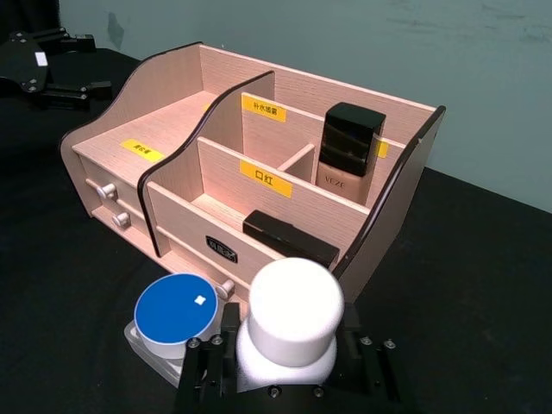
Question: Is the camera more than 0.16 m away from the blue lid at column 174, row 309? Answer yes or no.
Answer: Yes

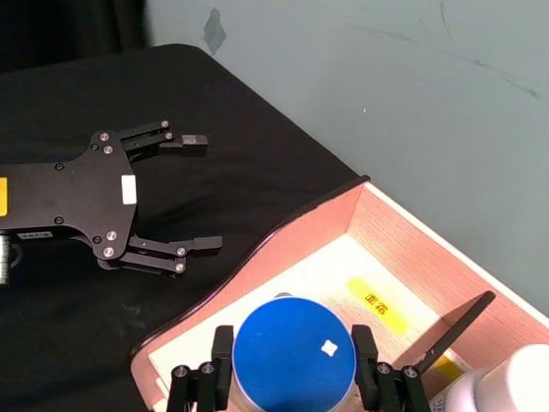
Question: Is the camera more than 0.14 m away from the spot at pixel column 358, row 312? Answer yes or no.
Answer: Yes

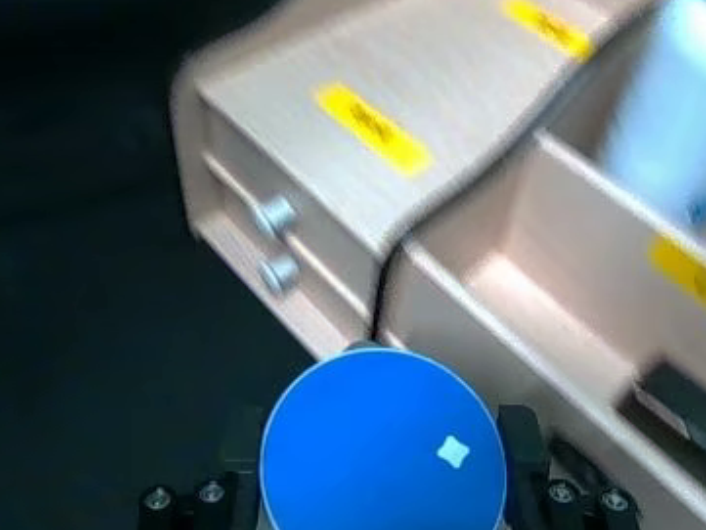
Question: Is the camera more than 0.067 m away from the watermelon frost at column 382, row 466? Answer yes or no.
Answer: Yes

